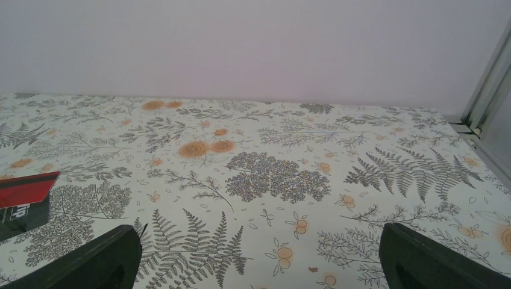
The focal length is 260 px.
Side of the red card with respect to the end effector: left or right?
left
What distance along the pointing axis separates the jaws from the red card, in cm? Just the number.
17.4
